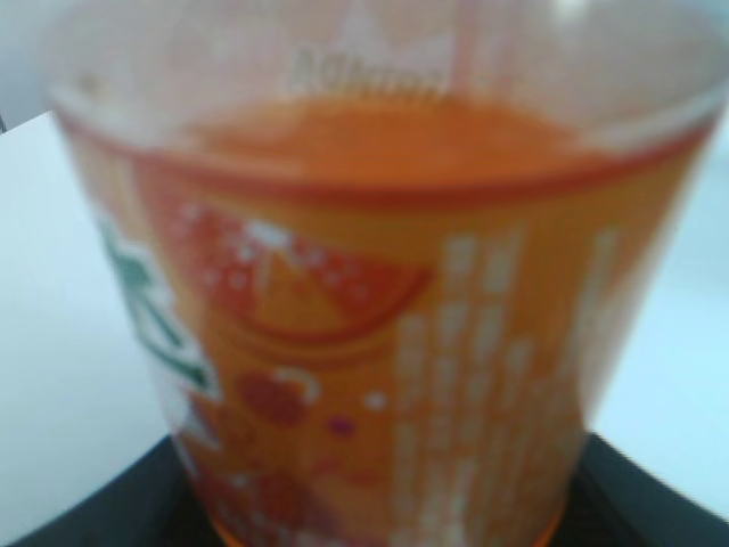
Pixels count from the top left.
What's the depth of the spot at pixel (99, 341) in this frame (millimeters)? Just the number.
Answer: 227
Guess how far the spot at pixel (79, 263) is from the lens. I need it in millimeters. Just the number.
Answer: 265
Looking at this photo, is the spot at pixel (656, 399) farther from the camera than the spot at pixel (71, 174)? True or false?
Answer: False.
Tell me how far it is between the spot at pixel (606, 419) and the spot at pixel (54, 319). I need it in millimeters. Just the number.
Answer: 219
